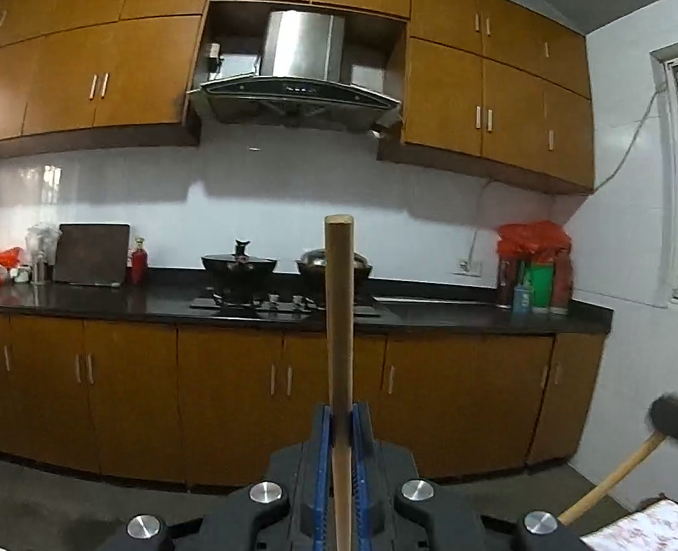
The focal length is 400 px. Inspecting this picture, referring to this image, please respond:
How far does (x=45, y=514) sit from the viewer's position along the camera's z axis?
38.89 inches

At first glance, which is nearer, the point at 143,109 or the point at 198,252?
the point at 143,109

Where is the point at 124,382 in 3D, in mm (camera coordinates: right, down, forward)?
(-797, 380, 1275)

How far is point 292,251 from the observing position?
6.290ft

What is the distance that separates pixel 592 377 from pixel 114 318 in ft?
7.039

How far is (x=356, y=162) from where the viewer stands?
1.942 meters

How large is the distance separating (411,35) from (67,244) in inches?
75.49

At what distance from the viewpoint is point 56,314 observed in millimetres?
1207

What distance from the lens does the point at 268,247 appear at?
74.65 inches

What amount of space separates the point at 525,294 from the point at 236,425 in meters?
1.494

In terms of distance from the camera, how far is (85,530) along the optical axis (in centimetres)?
98.5

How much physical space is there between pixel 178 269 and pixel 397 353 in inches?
43.86

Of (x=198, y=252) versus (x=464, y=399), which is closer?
(x=464, y=399)

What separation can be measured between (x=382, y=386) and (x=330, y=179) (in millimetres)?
1032

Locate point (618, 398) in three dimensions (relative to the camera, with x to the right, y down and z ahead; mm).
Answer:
(1353, 558, 1495)

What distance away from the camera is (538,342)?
1.564 metres

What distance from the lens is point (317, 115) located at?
169.0 centimetres

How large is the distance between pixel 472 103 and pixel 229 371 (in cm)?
153.5

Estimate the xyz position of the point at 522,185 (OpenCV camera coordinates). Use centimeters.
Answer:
(103.8, -53.1, 205.1)

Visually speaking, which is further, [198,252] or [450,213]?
[450,213]

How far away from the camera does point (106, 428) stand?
4.176 ft
